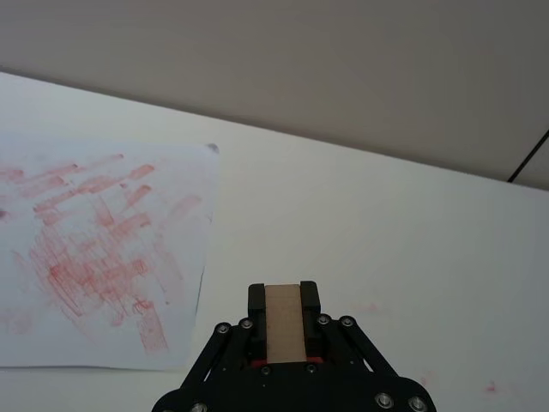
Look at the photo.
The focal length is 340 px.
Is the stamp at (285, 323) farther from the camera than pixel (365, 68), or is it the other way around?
pixel (365, 68)
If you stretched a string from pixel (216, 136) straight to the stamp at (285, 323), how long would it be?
0.23 meters
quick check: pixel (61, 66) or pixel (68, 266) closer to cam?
pixel (68, 266)
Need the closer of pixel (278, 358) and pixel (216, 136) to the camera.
pixel (278, 358)
